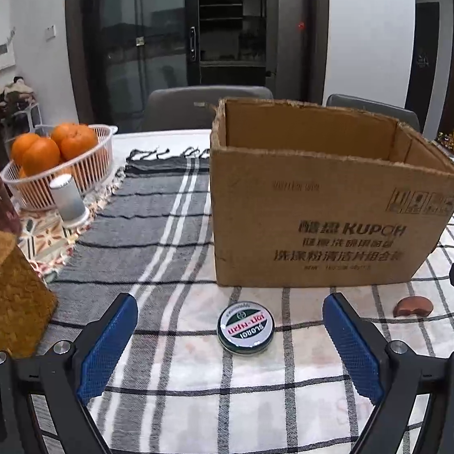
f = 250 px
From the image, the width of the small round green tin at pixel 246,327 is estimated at 5 centimetres.
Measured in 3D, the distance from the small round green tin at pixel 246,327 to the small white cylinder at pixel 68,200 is 29 centimetres.
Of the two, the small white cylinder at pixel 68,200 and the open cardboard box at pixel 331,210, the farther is the small white cylinder.
